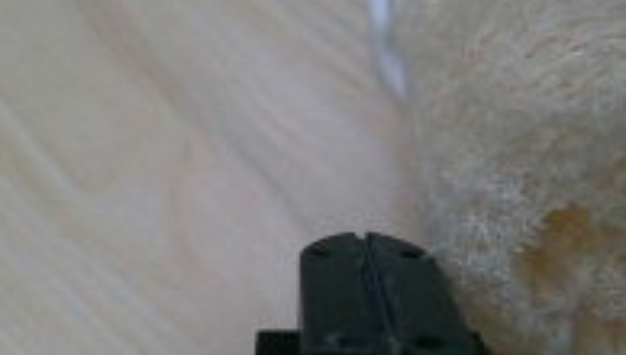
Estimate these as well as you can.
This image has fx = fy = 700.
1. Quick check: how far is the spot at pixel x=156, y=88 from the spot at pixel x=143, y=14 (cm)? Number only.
2.4
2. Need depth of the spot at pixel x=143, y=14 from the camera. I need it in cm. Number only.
17.5
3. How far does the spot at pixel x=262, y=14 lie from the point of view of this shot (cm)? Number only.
17.1
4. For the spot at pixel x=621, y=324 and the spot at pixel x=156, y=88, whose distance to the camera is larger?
spot at pixel x=156, y=88
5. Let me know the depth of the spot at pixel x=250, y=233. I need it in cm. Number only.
14.1
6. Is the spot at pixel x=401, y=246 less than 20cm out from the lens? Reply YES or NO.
YES
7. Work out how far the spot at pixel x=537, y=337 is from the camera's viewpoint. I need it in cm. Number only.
9.1
